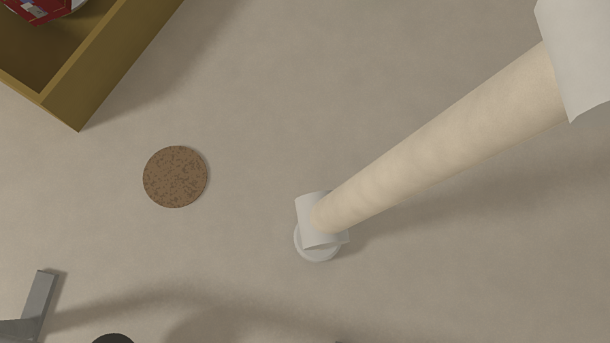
Let me know the depth of the coaster at pixel (175, 176).
Approx. 30.5 inches.
Quick check: how far is the coaster at pixel (175, 176) from the surface at (480, 165)?
Approx. 18.4 inches.
please estimate depth for the surface at (478, 116)
Approx. 11.2 inches.
I want to know how far the surface at (407, 183) is from the camera.
Approx. 14.7 inches.
What distance is the surface at (50, 64) from the camera at?
Approx. 32.3 inches.
How far is the surface at (50, 64) away from the surface at (478, 116)?
Approx. 29.5 inches.
